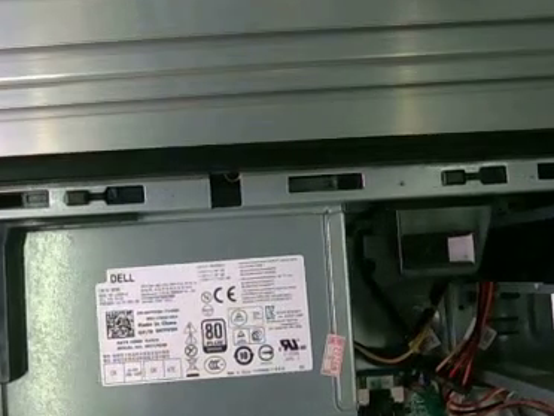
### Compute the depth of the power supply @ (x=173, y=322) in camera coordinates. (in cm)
21.1 centimetres

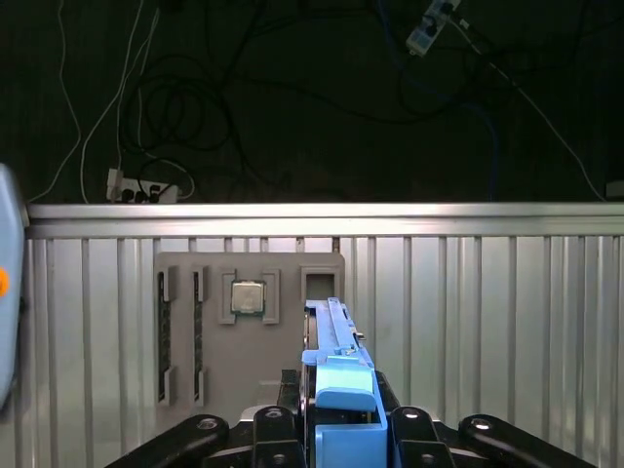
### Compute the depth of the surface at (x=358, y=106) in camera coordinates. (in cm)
125.1 centimetres

